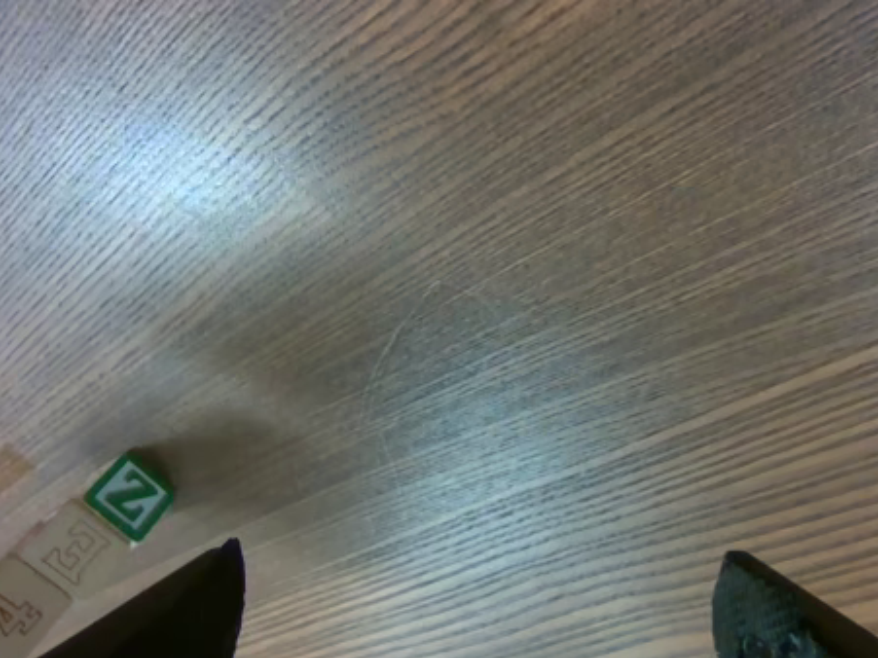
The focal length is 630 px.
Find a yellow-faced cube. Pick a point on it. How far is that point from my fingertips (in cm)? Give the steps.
Where the fingertips would meet: pixel (477, 581), depth ≈ 9.5 cm
Yellow-faced cube: pixel (76, 551), depth ≈ 24.0 cm
Ahead = object depth - fingertip depth = 24.0 - 9.5 = 14.5 cm
Right of the fingertips ≈ -15.4 cm
Down from the fingertips ≈ 4.3 cm
Total distance = √(ahead² + right² + down²) = √(14.5² + (-15.4)² + 4.3²) = 21.6 cm
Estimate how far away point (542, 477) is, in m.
0.232
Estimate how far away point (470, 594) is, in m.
0.279
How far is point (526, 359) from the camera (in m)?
0.206
